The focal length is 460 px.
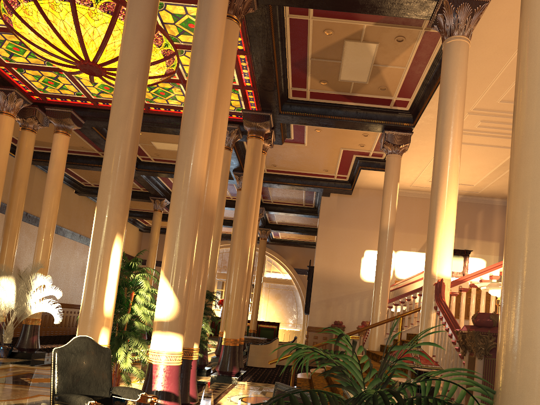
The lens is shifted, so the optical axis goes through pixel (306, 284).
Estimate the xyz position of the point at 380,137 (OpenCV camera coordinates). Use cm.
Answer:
(170, -344, 1078)

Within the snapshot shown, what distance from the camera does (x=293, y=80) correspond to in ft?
30.3

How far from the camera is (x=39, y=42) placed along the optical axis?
7905 millimetres

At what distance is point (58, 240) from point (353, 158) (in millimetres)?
12397

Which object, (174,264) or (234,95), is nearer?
(174,264)

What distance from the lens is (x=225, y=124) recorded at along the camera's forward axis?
6152 millimetres

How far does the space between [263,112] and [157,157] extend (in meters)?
5.97

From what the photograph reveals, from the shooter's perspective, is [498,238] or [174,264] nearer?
[174,264]

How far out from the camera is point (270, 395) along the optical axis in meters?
8.46

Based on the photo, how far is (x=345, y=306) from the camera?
1577 cm

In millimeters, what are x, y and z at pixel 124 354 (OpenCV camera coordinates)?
(-2285, 890, 5791)

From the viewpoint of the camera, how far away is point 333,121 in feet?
33.4

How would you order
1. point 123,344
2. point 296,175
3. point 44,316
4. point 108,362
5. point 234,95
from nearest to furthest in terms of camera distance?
point 108,362, point 123,344, point 234,95, point 296,175, point 44,316

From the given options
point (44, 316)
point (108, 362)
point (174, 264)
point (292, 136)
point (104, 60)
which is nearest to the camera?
point (108, 362)

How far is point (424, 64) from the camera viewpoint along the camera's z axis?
8.27 meters

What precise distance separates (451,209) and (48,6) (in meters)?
6.94

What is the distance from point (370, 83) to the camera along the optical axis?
29.7 ft

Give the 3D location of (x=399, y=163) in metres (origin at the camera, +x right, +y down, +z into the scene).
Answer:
(2.11, -2.75, 10.48)

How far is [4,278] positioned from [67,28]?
552 cm

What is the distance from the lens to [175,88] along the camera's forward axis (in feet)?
32.7

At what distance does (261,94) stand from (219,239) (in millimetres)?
3366

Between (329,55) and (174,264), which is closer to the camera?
(174,264)

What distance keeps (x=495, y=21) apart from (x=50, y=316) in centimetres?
1785
